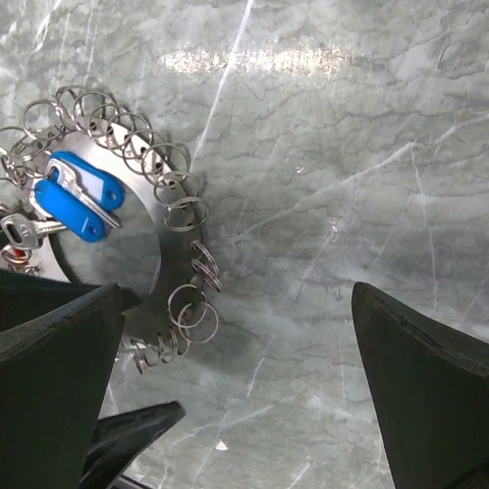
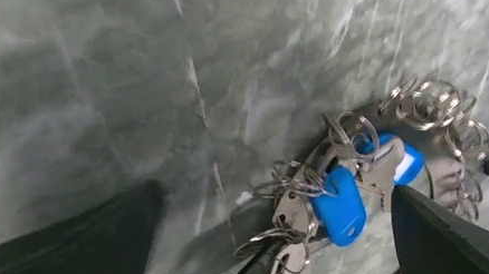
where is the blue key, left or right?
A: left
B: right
B
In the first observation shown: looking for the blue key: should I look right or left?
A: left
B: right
A
